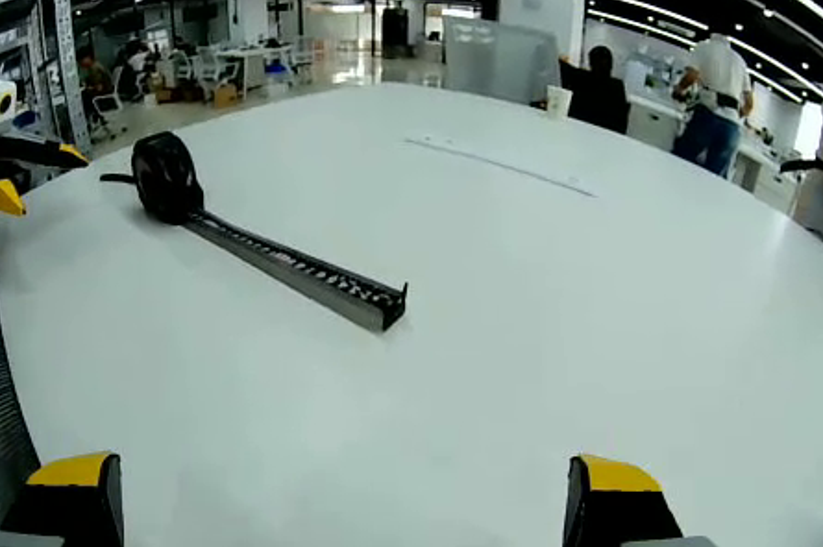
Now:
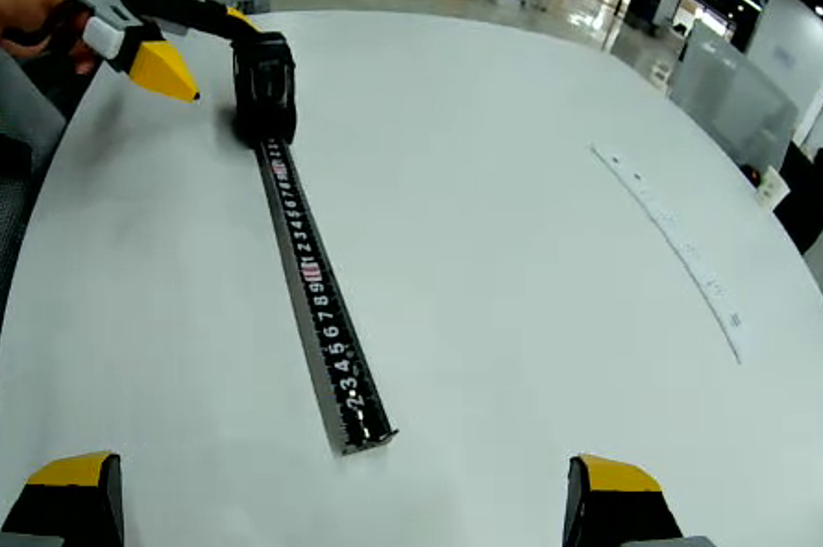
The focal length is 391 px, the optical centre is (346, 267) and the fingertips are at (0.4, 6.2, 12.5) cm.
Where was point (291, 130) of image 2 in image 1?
[200, 202]
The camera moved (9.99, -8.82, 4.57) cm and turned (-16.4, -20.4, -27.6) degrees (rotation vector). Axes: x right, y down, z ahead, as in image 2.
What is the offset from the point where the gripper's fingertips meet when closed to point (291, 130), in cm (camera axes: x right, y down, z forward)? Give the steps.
In image 1: (200, 202)
Lens distortion: small
Without the rotation = (200, 202) rotated by (16.4, 20.4, 27.6) degrees = (410, 55)
Shift in x = 410 − 291 = 119 px
Pixels from centre = 410 − 346 = 64 px
Depth = (focal length × move right − pixels from centre × move ahead) / shift = (391 × 9.99 − 64 × 4.57) / 119 = (3906.09 − 292.48) / 119 = 3613.61 / 119 = 30.4 cm
Right of the camera ≈ -4.5 cm
Down from the camera ≈ -11.2 cm
Offset = (right, down, depth) − fingertips = (-4.5, -11.2, 30.4) − (0.4, 6.2, 12.5) = (-4.9, -17.4, 17.9) cm
If I closed now, would that point be between the fingertips? no
